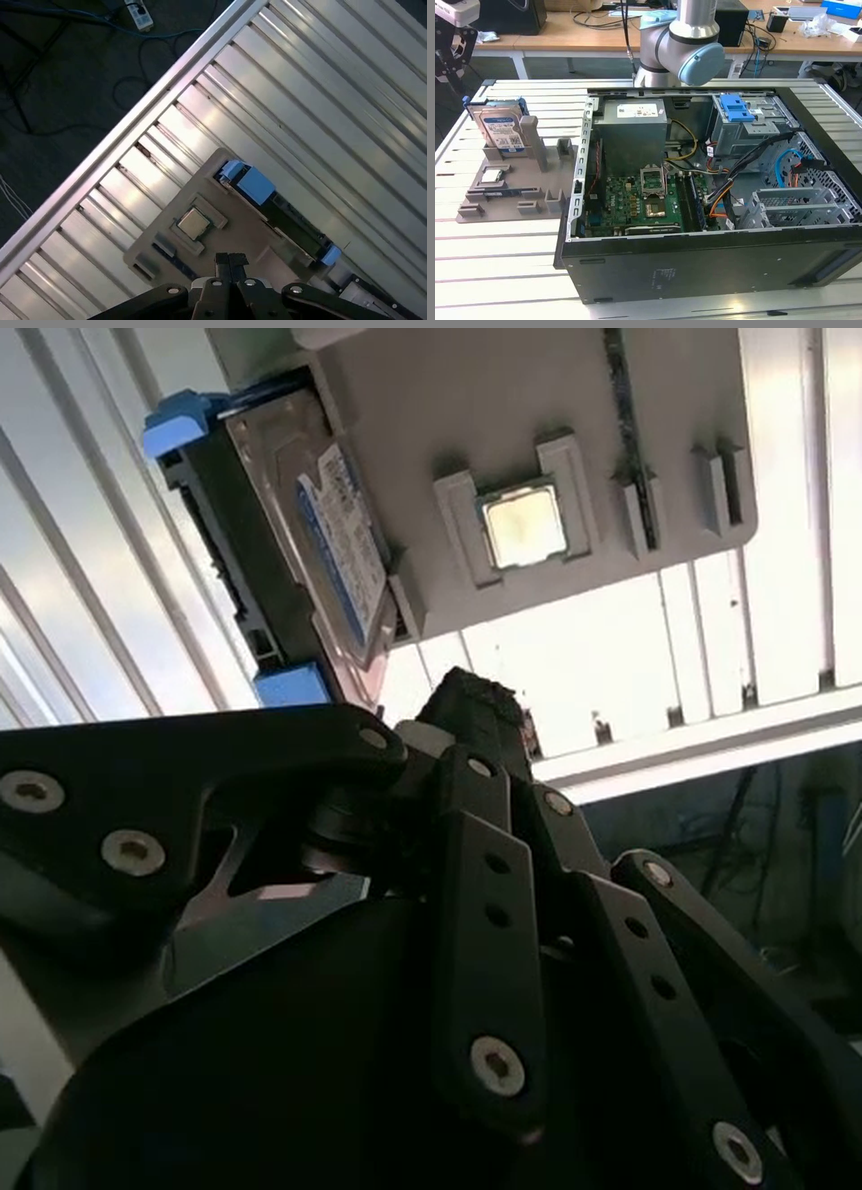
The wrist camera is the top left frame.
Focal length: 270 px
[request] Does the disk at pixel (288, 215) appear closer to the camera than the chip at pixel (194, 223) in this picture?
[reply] yes
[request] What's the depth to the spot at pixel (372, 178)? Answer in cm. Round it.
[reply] approximately 38 cm
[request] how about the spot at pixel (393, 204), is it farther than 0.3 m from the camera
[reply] yes
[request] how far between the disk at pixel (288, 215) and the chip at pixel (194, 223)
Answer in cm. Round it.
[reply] approximately 16 cm
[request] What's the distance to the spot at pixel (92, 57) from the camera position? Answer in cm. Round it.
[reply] approximately 121 cm
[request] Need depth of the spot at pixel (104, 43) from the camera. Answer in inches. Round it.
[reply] approximately 48 in
